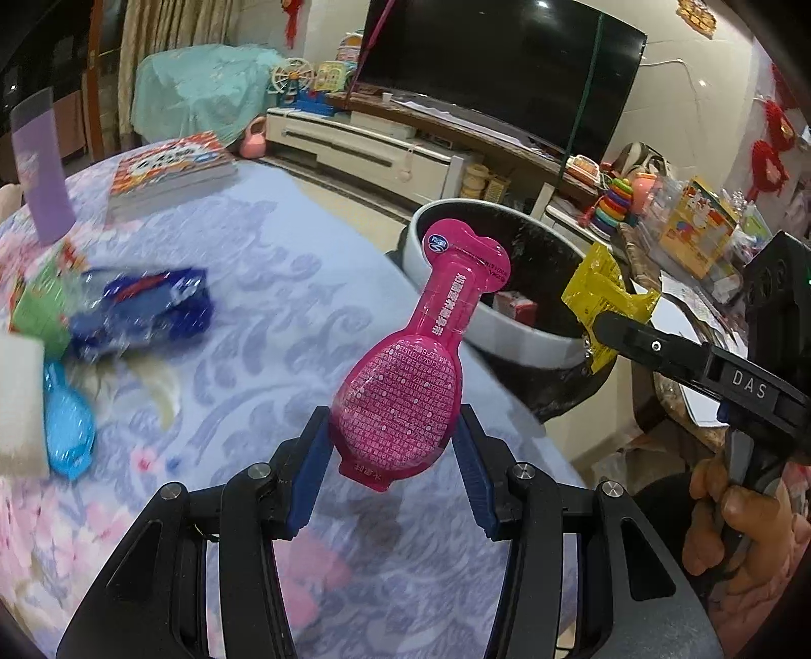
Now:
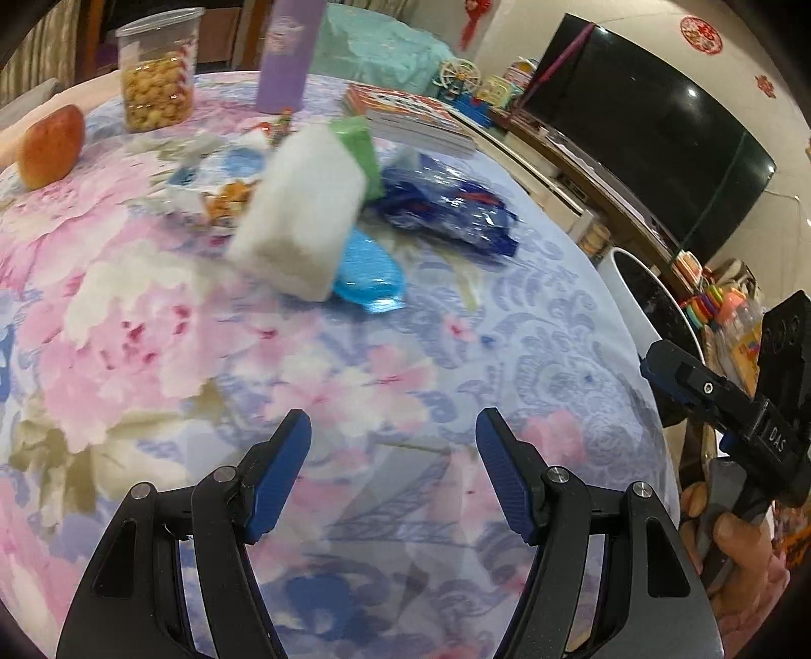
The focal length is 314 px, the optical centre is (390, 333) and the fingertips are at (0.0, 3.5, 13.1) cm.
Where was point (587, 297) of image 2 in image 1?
[354, 314]
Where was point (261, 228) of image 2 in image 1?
out of view
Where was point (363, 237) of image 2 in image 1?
[62, 396]
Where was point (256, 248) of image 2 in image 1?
out of view
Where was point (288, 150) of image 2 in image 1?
out of view
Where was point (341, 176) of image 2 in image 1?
[14, 365]
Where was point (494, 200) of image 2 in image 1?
[151, 282]
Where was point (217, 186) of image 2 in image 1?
out of view
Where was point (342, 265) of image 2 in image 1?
[46, 441]
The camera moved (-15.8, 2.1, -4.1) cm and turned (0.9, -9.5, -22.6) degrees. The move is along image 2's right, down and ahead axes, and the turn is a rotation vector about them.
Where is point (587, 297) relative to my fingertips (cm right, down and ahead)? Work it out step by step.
Same point in image 1: (354, 314)
Lens distortion: too large to triangulate
Depth by eye ≈ 23.5 cm
Right of the camera ≈ 17.4 cm
Down from the camera ≈ -3.1 cm
Offset = (right, down, depth) - fingertips = (17.4, -3.1, 23.5) - (0.0, 3.5, 13.1) = (17.4, -6.6, 10.4) cm
Between the fingers? no
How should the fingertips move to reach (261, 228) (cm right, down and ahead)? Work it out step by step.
Same point in image 1: out of view, so can't triangulate
Depth by eye ≈ 11.2 cm
Right of the camera ≈ -5.1 cm
Down from the camera ≈ -4.1 cm
Offset = (right, down, depth) - fingertips = (-5.1, -4.1, 11.2) - (0.0, 3.5, 13.1) = (-5.1, -7.6, -1.9) cm
Between the fingers? no
